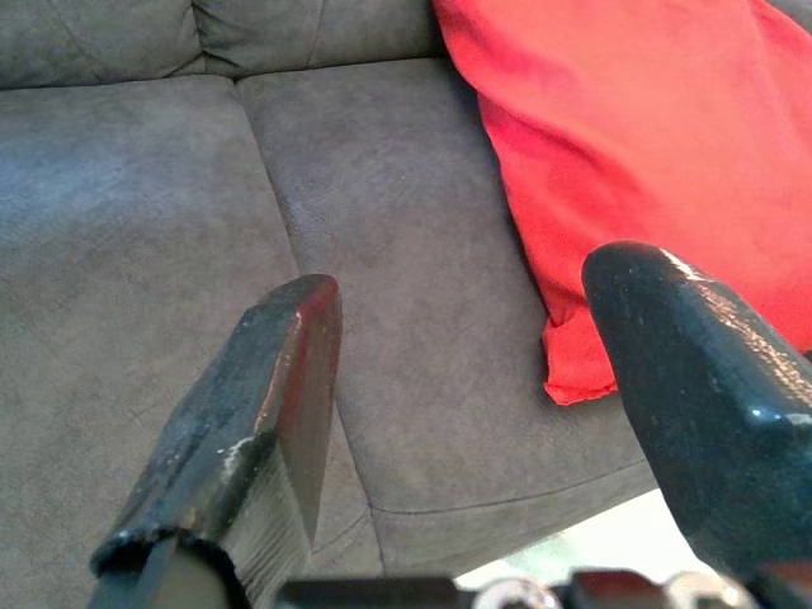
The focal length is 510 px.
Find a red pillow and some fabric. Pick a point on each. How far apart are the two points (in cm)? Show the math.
Red pillow: pixel (650, 121), depth ≈ 39.9 cm
Fabric: pixel (475, 468), depth ≈ 37.7 cm
Offset in the image plane ≈ 30.1 cm
Depth offset = 39.9 - 37.7 = 2.2 cm
Straight-line distance = sqrt(offset in the image plane^2 + depth offset^2) = sqrt(30.1^2 + 2.2^2) = 30.2 cm
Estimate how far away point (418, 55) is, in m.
0.612
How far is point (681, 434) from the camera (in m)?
0.069
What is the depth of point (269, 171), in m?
0.476
